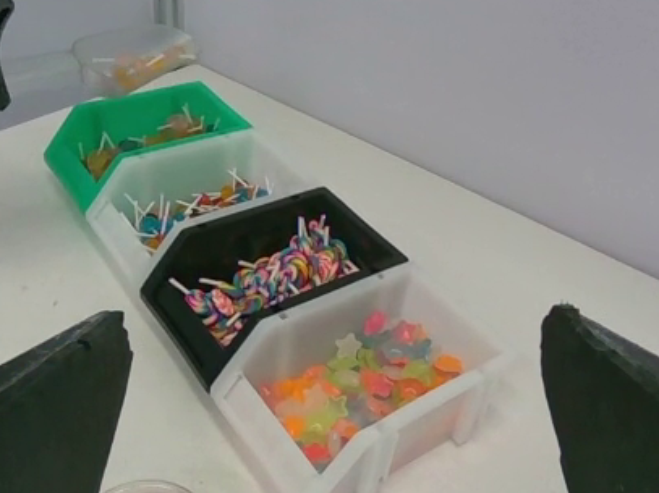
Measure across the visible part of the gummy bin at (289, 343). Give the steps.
Actual size ≈ 13.1 cm
Edge pixels: (312, 301), (410, 461)
Size in pixels = √((410 - 312)² + (461 - 301)²) = 188 px
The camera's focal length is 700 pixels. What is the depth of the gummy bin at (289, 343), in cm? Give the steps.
Distance from the camera = focal length × actual size / size in pixels = 700 × 13.1 / 188 = 48.8 cm
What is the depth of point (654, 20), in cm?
59.4
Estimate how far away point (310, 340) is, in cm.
51.8
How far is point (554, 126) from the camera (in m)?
0.696
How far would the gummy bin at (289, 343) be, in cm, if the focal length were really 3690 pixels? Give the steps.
Distance from the camera = focal length × actual size / size in pixels = 3690 × 13.1 / 188 = 257.1 cm
